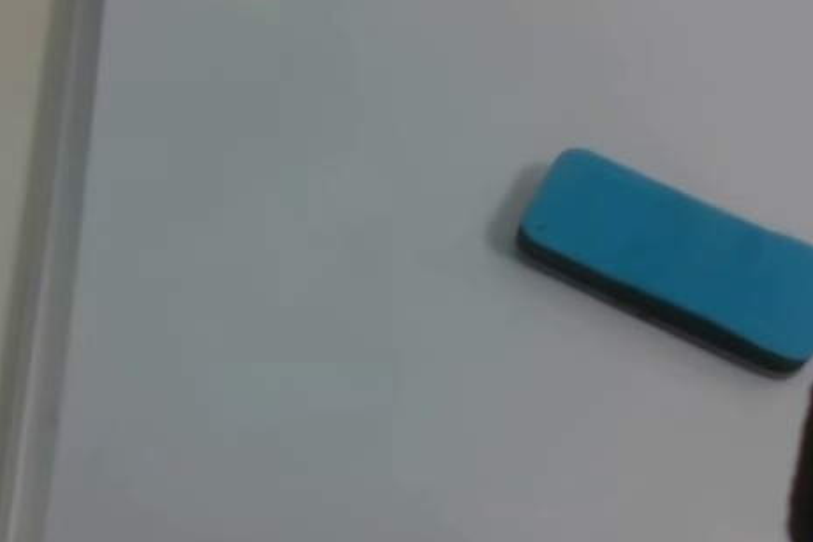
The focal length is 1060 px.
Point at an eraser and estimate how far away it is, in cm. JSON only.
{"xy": [678, 261], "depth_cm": 40.1}
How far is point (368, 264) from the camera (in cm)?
43.6
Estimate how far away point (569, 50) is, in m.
0.489
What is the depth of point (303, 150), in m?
0.465
